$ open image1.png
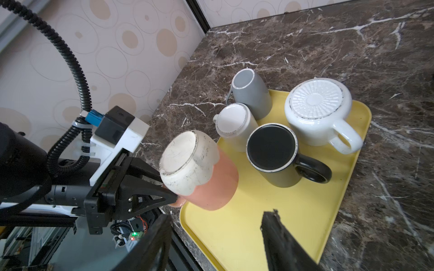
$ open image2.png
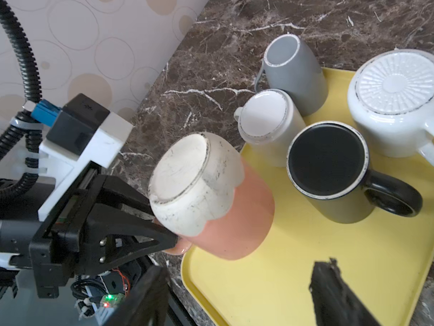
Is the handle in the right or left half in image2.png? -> Right
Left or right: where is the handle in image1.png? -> Right
